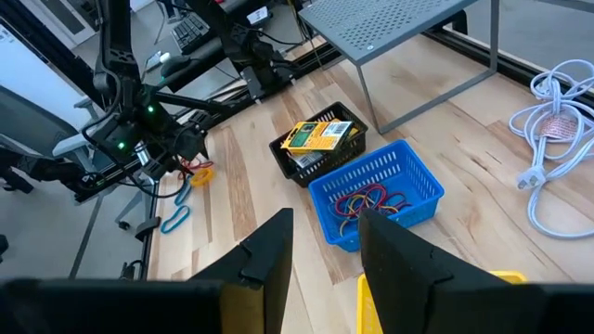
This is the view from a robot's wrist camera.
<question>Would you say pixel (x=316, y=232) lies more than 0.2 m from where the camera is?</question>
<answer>yep</answer>
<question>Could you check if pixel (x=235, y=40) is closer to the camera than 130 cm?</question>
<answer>yep</answer>
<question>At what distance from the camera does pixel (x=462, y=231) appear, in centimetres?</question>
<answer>Somewhere near 37.1 cm.</answer>
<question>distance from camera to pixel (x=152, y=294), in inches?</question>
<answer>The camera is 1.4 in from pixel (x=152, y=294).</answer>
